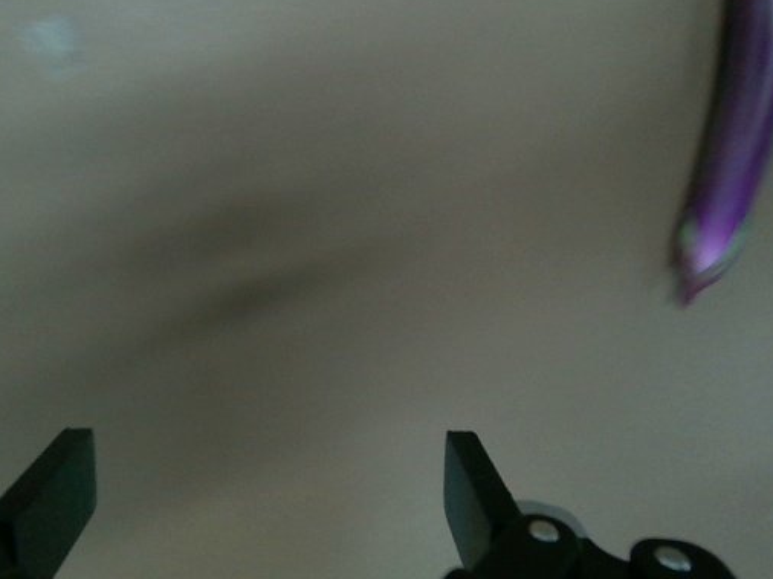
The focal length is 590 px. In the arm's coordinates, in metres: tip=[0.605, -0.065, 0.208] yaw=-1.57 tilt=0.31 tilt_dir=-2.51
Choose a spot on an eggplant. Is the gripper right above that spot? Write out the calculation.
Eggplant: at (755, 74)
Spot straight below the gripper: (227, 210)
Error right in the picture ≈ 0.335 m
Error up in the picture ≈ 0.071 m
Picture right, in the arm's axes = (cos(yaw), sin(yaw)) = (cos(-1.57), sin(-1.57)) = (0.001, -1.000)
Picture up, in the arm's axes = (-sin(yaw), cos(yaw)) = (1.000, 0.001)
Move = error right * picture right + error up * picture up = 0.335 * (0.001, -1.000) + 0.071 * (1.000, 0.001) = (0.071, -0.335) m
Goal = tip + move = (0.605, -0.065) + (0.071, -0.335) = (0.676, -0.400) m
Length of the move = sqrt(0.071^2 + (-0.335)^2) = 0.342 m
Lined up (within 0.02 m)? 0.342 >= 0.02, so no
